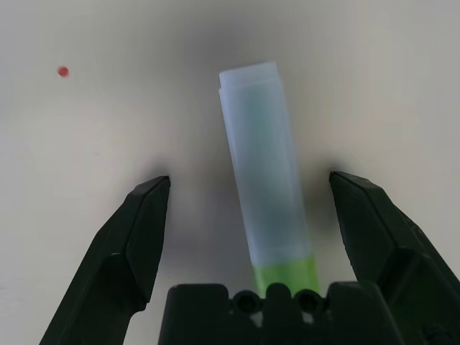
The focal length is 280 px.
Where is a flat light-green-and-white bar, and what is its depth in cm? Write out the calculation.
Position in the image: (264, 194)
Edge pixels: (237, 187), (298, 175)
Span in pixels = sqrt((298 - 237)**2 + (187 - 175)**2) = 62 px
True span ~ 2.6 cm
Depth = focal length * true span / span in pixels = 280 * 2.6 / 62 = 11.7 cm
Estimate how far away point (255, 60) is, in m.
0.114
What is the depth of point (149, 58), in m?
0.114
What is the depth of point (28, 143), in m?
0.118
